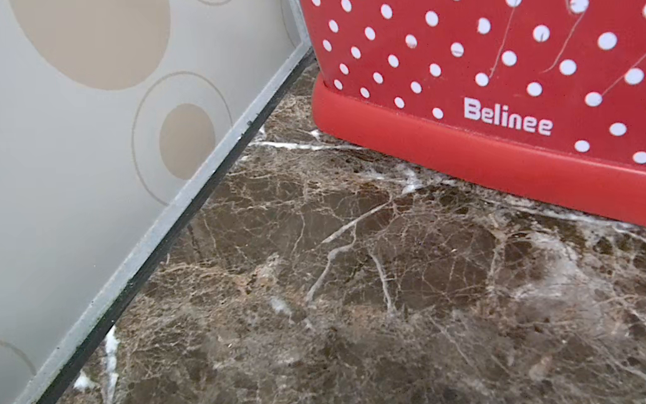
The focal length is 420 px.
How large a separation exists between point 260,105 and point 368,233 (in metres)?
0.23

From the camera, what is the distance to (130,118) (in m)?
0.32

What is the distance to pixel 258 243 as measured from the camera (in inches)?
10.02

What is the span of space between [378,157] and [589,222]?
5.19 inches

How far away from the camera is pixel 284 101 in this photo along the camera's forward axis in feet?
1.15

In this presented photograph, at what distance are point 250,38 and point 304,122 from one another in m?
0.13

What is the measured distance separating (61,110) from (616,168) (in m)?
0.31

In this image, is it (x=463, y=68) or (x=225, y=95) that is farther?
(x=225, y=95)

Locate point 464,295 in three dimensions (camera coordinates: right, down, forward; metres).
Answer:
(0.070, 0.043, 0.196)

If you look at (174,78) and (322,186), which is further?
(174,78)

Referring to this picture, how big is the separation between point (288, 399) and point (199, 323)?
0.07 m

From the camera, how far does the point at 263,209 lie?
27.2 centimetres

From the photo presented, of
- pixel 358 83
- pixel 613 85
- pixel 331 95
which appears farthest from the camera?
pixel 331 95

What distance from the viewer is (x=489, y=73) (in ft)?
0.60

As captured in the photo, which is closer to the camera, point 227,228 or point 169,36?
point 227,228

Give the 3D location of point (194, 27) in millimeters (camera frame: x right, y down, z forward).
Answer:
(-98, -129, 353)

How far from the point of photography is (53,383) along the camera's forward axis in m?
0.29

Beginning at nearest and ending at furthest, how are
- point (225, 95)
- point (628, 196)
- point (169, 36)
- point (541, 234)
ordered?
point (628, 196) → point (541, 234) → point (169, 36) → point (225, 95)

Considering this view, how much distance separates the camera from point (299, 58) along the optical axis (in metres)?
0.46

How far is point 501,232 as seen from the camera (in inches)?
8.35

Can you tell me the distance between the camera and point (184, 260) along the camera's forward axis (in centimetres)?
26.1

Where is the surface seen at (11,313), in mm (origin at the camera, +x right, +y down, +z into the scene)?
(-176, 61, 275)
